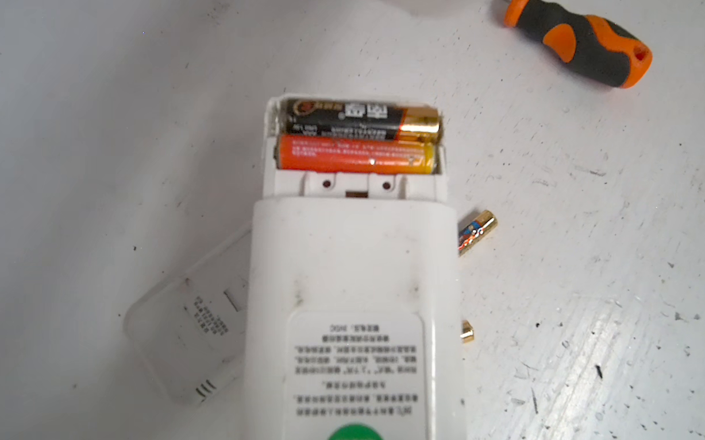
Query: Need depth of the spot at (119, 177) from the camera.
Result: 8.6 inches.
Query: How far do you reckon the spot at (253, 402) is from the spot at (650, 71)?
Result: 10.7 inches.
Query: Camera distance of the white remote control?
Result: 3.5 inches.
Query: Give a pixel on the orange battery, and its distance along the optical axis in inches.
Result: (355, 154), 4.1 inches
